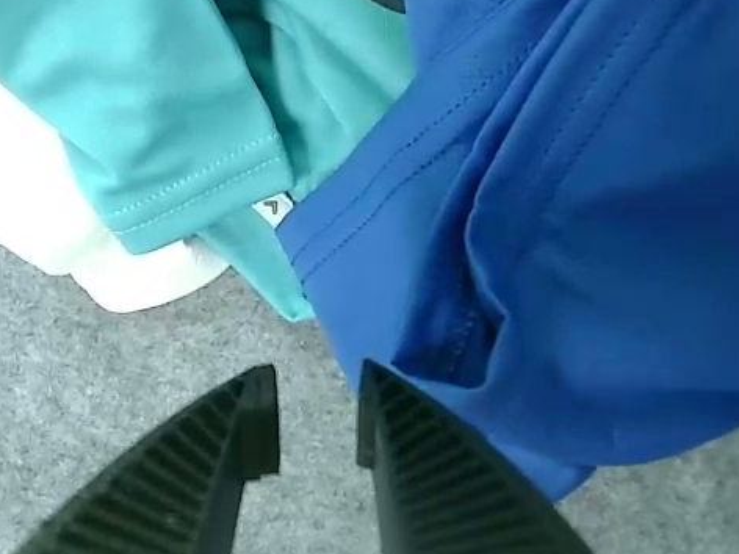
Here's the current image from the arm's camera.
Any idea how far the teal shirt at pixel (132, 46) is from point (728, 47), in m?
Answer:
0.135 m
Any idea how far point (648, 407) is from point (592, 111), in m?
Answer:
0.072 m
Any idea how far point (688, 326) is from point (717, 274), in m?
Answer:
0.013 m
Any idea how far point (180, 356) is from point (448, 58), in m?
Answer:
0.138 m
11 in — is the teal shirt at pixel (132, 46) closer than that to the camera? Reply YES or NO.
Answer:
YES
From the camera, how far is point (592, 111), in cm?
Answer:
15.8 cm
